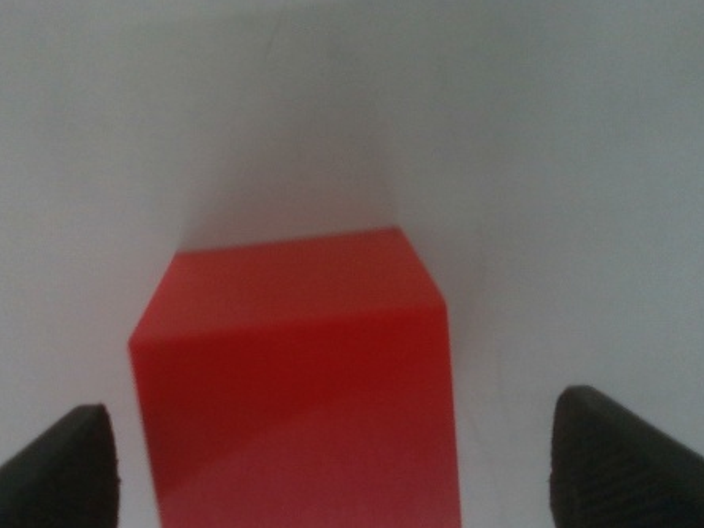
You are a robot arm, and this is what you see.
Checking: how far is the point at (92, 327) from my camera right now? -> 16.3 cm
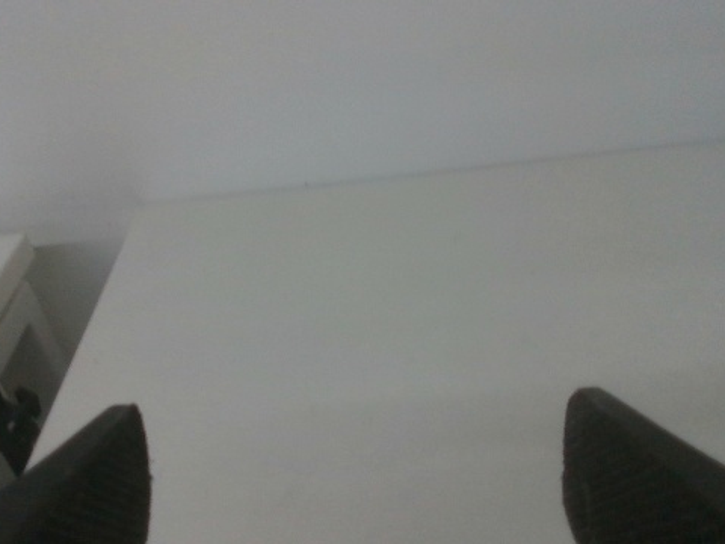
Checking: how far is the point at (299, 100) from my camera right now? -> 62.0 cm
